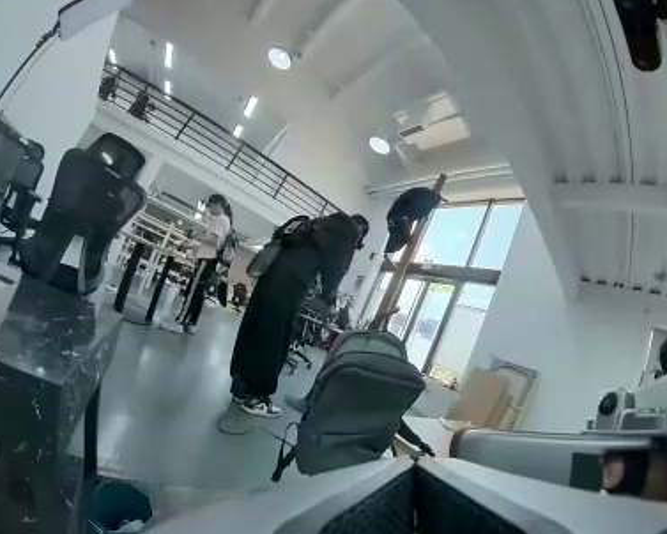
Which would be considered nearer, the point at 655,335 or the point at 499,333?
the point at 655,335

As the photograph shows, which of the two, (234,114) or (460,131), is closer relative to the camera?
(460,131)

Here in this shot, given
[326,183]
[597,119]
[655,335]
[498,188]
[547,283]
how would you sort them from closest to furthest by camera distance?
[597,119] < [655,335] < [547,283] < [498,188] < [326,183]

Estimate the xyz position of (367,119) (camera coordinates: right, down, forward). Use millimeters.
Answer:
(610, -3371, 5951)

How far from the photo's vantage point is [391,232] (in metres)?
0.930

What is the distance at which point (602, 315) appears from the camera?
2279 mm

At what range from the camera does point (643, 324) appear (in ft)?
5.932

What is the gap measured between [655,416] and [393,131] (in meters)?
6.739

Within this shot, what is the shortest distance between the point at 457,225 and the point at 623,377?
4318mm

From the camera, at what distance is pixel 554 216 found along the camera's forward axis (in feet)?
6.299

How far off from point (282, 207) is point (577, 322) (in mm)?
6263

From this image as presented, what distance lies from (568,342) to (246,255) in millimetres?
6840

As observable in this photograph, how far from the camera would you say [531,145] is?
5.326ft

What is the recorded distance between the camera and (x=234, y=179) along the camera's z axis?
603.8cm

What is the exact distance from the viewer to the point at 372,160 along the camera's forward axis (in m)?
7.192

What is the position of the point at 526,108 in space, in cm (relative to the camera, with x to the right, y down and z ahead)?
(123.6, -120.4, 149.4)

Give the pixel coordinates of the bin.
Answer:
[117, 511]

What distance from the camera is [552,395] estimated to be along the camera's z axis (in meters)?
2.326
